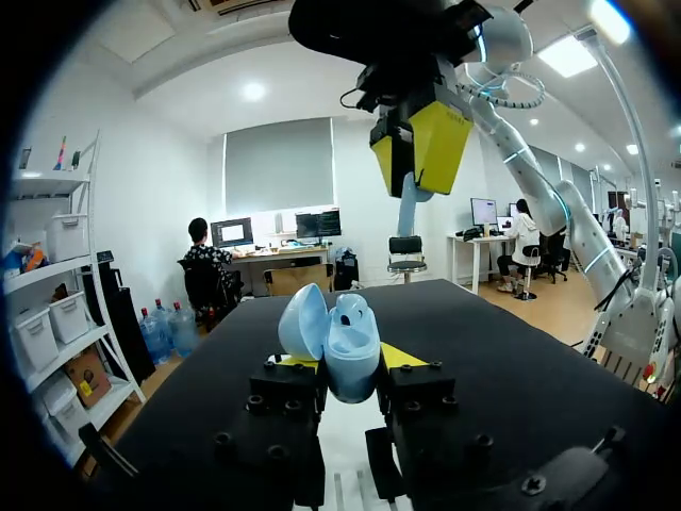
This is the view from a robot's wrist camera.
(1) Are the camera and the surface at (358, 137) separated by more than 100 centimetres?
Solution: yes
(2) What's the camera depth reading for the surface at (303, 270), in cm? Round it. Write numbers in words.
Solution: one hundred forty-eight centimetres
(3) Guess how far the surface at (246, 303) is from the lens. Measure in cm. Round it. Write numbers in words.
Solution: sixty-three centimetres
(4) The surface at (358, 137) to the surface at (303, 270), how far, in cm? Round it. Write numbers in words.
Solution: two hundred fourteen centimetres
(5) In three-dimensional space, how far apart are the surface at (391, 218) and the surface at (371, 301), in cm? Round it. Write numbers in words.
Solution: two hundred thirty-seven centimetres
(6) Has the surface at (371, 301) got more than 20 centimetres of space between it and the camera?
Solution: yes
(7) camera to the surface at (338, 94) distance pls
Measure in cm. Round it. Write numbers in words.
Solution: two hundred eight centimetres
